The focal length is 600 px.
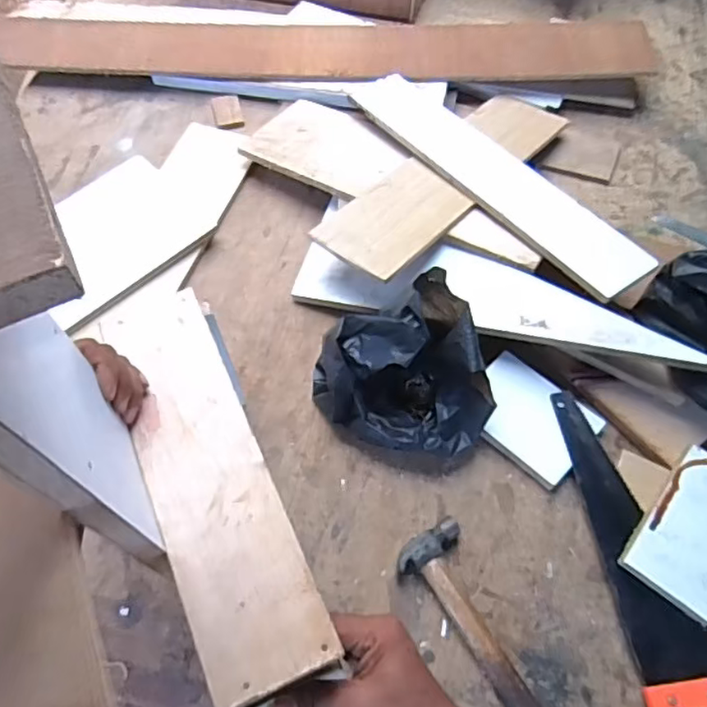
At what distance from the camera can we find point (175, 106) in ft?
3.22

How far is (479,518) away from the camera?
26.39 inches

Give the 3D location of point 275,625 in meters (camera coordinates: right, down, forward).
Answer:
(-0.053, 0.183, 0.404)

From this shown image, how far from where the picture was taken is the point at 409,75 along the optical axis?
960 millimetres

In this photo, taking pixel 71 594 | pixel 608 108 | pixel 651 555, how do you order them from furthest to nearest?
pixel 608 108 > pixel 651 555 > pixel 71 594

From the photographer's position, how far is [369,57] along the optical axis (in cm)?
98.2

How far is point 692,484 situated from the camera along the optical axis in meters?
0.66

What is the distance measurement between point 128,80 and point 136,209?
1.000ft

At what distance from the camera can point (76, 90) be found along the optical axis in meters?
0.99

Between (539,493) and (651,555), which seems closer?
(651,555)

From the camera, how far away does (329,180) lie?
2.752ft

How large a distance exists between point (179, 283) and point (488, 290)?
0.40 m

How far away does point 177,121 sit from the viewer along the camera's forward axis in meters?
0.96

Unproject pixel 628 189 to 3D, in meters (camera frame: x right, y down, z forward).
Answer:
(0.407, -0.243, 0.905)

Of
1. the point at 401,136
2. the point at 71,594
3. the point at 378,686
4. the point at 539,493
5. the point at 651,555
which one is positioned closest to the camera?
the point at 71,594

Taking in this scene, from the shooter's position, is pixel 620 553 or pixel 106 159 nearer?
pixel 620 553

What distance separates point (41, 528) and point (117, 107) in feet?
2.83

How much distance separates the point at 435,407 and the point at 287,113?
0.53 metres

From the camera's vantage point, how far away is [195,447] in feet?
1.54

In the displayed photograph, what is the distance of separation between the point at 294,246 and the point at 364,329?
0.24 m

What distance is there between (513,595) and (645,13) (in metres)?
1.08

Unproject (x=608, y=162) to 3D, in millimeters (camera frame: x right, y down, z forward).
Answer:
(387, -290, 927)

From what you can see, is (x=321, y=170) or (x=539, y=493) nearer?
(x=539, y=493)
